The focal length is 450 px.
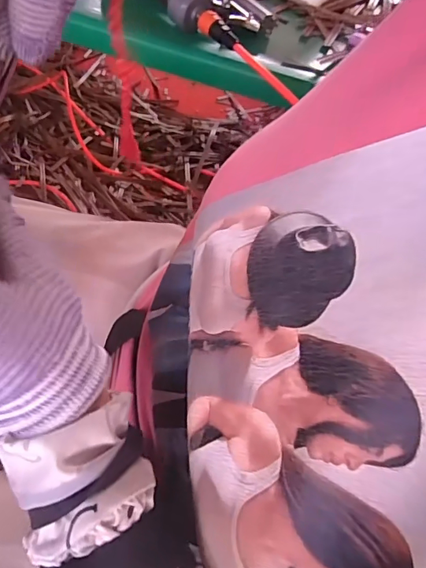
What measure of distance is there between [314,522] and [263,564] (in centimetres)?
2.5

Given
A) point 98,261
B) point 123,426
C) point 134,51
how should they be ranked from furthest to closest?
point 134,51 > point 98,261 > point 123,426

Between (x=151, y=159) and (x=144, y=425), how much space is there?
988 mm

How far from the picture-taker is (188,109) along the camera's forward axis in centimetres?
131.0

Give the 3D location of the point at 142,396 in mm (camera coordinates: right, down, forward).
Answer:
(-44, 61, 260)

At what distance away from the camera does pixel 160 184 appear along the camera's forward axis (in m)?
1.104

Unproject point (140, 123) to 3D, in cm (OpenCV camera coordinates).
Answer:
(-21.1, -45.8, 119.2)

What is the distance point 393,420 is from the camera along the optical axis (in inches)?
5.69

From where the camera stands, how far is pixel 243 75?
0.572m

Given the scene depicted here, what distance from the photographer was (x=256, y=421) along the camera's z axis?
0.574ft

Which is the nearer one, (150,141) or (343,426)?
(343,426)

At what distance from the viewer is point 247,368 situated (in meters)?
0.181

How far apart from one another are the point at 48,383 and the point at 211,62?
0.524m

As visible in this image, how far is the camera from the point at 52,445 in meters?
0.171

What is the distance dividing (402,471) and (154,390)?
0.446 ft

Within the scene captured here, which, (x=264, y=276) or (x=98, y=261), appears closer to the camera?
(x=264, y=276)

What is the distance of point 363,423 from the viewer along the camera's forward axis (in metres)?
0.148

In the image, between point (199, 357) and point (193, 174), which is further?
point (193, 174)

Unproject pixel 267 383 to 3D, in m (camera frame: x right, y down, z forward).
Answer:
(0.016, 0.033, 0.174)

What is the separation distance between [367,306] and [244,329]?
0.049 meters

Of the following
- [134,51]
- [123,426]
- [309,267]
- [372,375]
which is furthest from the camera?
[134,51]

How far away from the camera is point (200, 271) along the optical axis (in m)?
0.209

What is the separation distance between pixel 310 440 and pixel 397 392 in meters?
0.031
